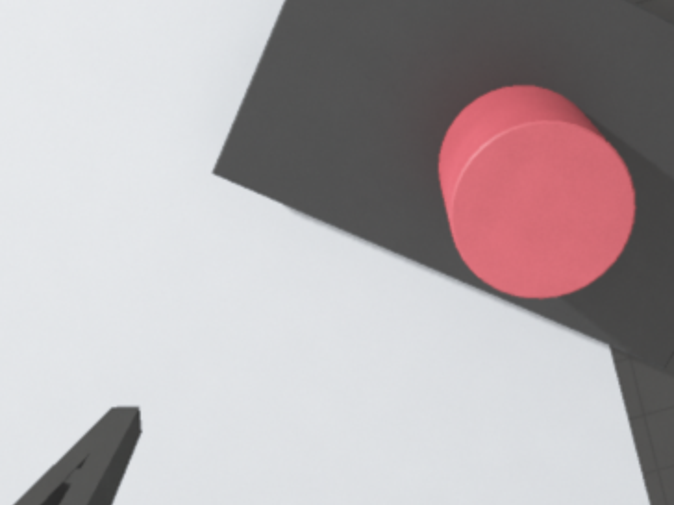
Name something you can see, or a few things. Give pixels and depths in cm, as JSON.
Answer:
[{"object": "box", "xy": [473, 28], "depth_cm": 32.8}, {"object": "cylinder", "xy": [534, 193], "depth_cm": 29.2}]

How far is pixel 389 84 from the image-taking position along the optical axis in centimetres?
33.5

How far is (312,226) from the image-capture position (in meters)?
0.38

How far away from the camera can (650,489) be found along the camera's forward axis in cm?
40.8

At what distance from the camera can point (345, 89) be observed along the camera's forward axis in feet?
1.10
